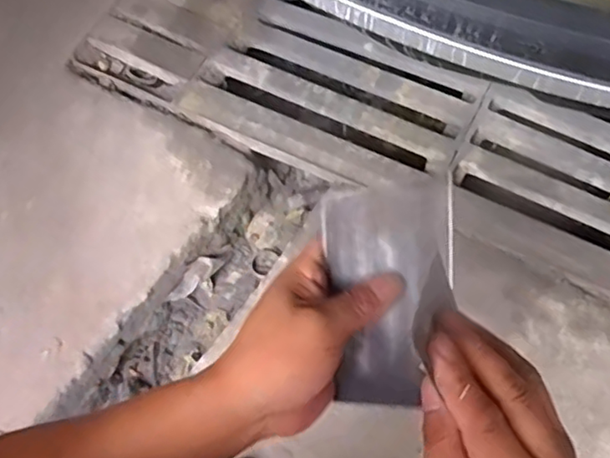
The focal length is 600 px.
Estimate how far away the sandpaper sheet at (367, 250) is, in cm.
35.8
